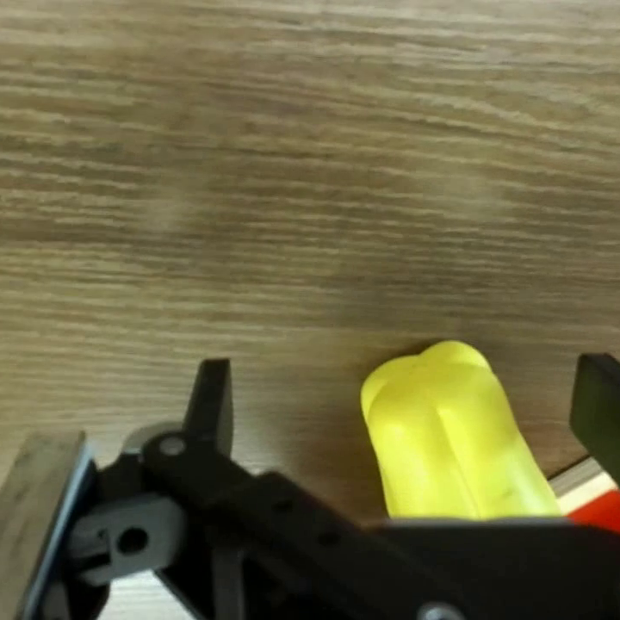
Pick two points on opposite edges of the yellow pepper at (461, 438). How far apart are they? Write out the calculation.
Physical span ≈ 4.0 cm
Edges: (377, 460), (516, 424)
Apparent span = √((516 - 377)² + (460 - 424)²) = 144 px
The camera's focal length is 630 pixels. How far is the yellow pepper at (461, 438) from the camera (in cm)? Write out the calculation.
Depth = focal length × physical span / apparent span = 630 × 4.0 / 144 = 17.5 cm
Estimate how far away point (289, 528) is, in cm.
8.6
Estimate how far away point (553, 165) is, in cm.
18.0
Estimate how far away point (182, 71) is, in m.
0.162
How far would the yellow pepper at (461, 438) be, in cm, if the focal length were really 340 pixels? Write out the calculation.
Depth = focal length × physical span / apparent span = 340 × 4.0 / 144 = 9.4 cm
